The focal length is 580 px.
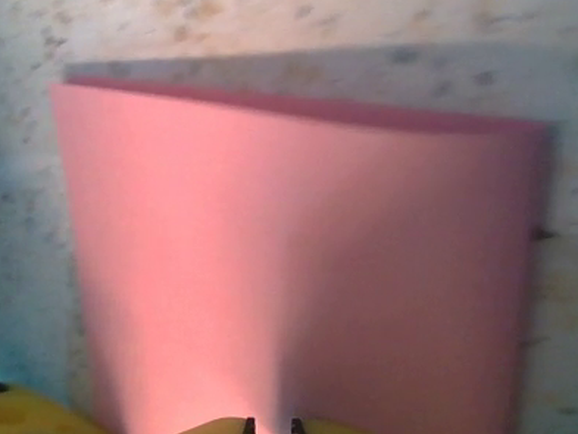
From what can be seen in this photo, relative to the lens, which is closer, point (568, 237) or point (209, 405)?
point (568, 237)

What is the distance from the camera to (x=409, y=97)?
7.1 centimetres

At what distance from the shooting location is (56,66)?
0.12 metres

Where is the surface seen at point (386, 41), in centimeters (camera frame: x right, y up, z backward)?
(1.2, 2.1, -7.1)

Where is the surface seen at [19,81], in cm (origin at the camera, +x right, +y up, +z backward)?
(-6.0, 3.0, -12.6)

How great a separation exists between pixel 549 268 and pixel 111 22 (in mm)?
82

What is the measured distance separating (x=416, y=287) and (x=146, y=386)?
69mm

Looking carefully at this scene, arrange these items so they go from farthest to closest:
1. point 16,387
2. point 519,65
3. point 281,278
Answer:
point 16,387, point 281,278, point 519,65

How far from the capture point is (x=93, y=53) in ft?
0.35

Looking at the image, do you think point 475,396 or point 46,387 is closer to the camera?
point 475,396

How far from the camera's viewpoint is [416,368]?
0.249ft

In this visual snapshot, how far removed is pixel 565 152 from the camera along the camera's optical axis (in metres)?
0.06

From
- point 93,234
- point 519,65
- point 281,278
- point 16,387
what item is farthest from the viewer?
point 16,387

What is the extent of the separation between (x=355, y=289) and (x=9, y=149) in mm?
98

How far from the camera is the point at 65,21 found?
0.11 meters

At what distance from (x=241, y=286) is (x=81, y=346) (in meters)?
0.06

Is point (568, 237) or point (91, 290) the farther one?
point (91, 290)

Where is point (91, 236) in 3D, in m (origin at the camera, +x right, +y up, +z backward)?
(-0.041, -0.004, -0.119)

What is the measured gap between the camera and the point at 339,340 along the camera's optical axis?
0.271 feet

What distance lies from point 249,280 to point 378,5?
0.146 ft

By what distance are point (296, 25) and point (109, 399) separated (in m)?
0.10

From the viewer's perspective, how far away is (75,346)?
0.445 ft

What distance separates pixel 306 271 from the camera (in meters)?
0.08
